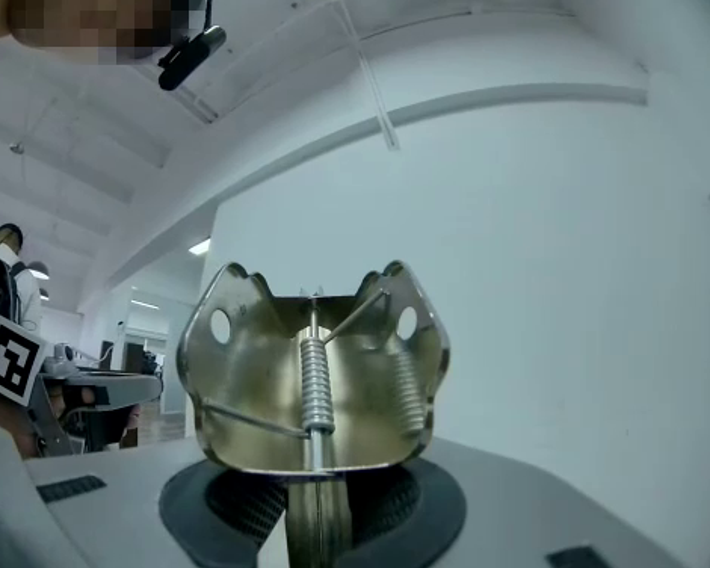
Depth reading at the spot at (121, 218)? 271 cm
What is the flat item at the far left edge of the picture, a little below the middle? It is a square black-and-white printed marker.
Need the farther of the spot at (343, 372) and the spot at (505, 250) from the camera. the spot at (505, 250)
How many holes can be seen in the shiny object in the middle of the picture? Two holes
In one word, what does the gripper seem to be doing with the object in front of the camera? Holding
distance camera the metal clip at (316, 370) 10 cm
